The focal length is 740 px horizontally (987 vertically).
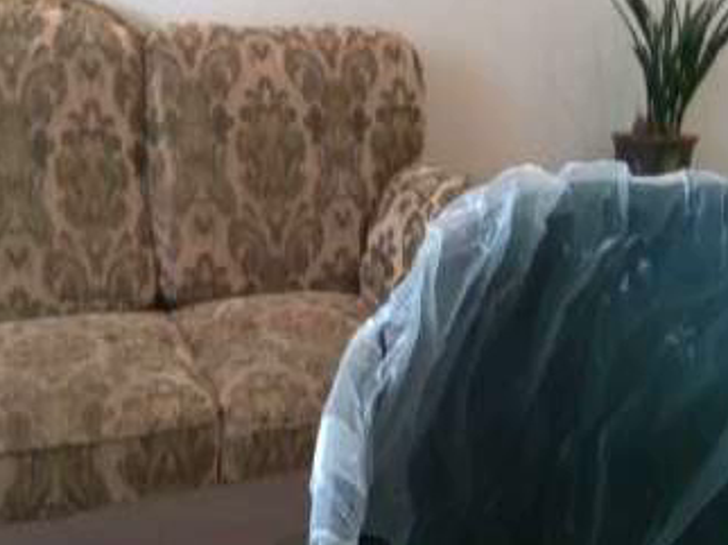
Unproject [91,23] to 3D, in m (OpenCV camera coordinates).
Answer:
(-0.662, -0.450, 1.734)

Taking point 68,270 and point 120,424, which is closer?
point 120,424

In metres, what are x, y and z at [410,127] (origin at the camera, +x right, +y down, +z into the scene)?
(0.114, -0.292, 2.021)

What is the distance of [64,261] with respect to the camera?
1658 mm

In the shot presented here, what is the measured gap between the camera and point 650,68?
2.502m

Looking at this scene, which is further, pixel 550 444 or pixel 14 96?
pixel 14 96

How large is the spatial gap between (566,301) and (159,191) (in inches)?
62.73

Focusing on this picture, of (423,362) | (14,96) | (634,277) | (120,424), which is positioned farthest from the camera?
(14,96)

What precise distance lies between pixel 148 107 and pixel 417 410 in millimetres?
1645

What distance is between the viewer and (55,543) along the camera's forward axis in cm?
78.2

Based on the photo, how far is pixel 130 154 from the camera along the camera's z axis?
1744 millimetres

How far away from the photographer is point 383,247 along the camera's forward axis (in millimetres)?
1872

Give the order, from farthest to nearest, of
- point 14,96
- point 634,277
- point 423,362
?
point 14,96 > point 634,277 > point 423,362

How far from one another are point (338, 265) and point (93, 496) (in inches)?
35.20

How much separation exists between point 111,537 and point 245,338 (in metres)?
0.726

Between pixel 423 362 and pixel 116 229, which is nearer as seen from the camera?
pixel 423 362

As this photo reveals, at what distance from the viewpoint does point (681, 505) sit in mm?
291

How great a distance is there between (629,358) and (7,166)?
1631 mm

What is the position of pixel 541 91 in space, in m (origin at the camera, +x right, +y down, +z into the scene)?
(0.588, -0.459, 2.589)

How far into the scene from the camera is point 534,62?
256.1 centimetres

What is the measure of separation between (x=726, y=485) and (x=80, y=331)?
1.435m

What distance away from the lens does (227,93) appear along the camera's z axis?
1.814 meters

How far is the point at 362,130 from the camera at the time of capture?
6.412 ft
